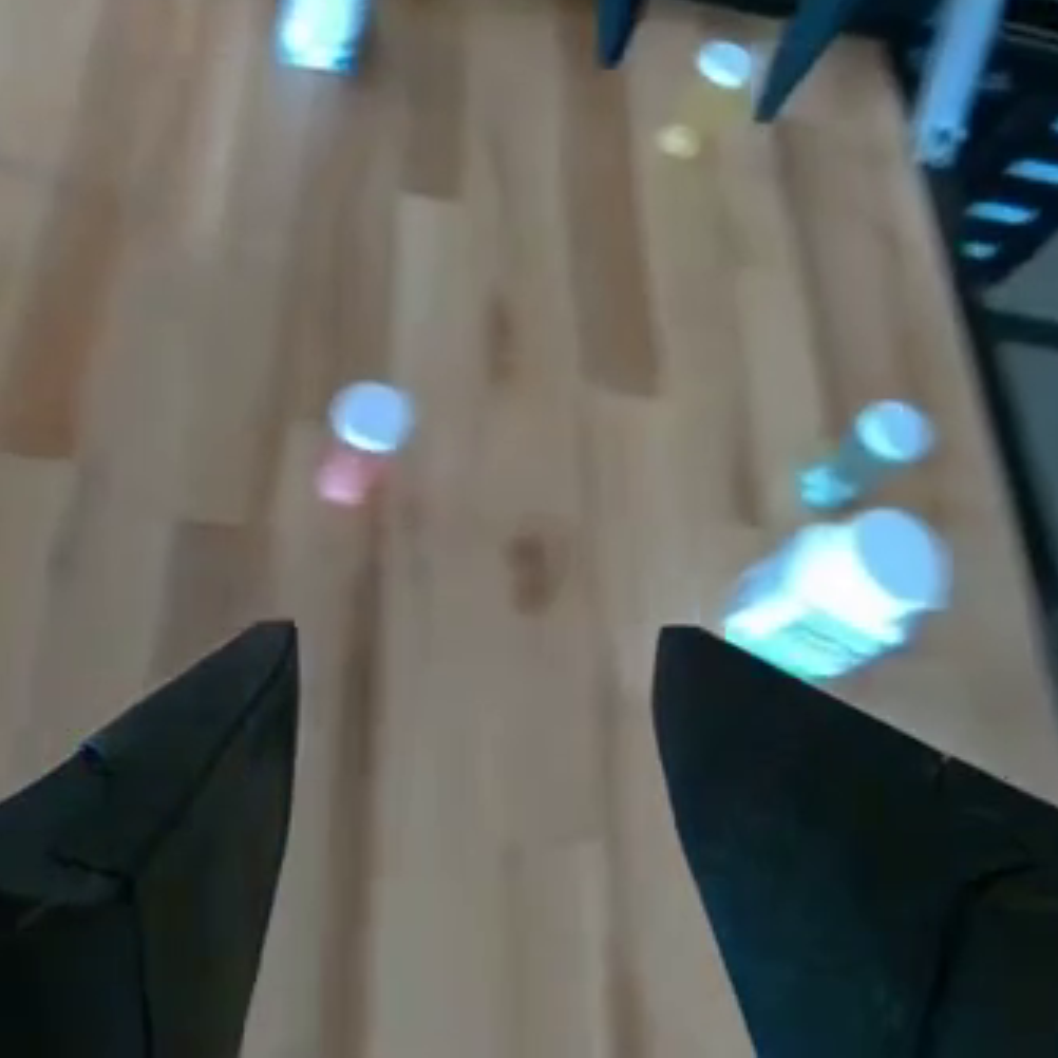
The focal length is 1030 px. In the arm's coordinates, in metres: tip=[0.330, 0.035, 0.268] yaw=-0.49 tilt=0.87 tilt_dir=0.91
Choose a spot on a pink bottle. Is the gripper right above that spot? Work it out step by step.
Pink bottle: at (356, 438)
Where the gripper would land: (271, 944)
Error right in the picture ≈ 0.015 m
Error up in the picture ≈ 0.169 m
Picture right, in the arm's axes = (cos(yaw), sin(yaw)) = (cos(-0.49), sin(-0.49)) = (0.882, -0.471)
Picture up, in the arm's axes = (-sin(yaw), cos(yaw)) = (0.471, 0.882)
Move = error right · picture right + error up · picture up = 0.015 · (0.882, -0.471) + 0.169 · (0.471, 0.882) = (0.093, 0.142) m
Goal = tip + move = (0.330, 0.035) + (0.093, 0.142) = (0.423, 0.177) m
Distance to move = √(0.093² + 0.142²) = 0.170 m
Lined up (within 0.02 m)? 0.170 ≥ 0.02, so no
